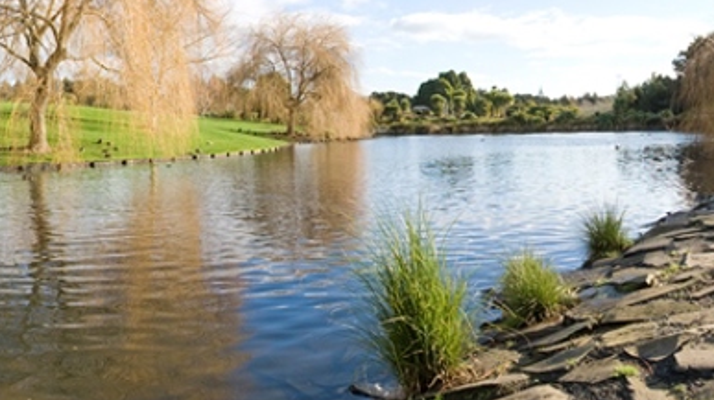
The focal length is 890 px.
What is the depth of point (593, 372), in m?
5.086
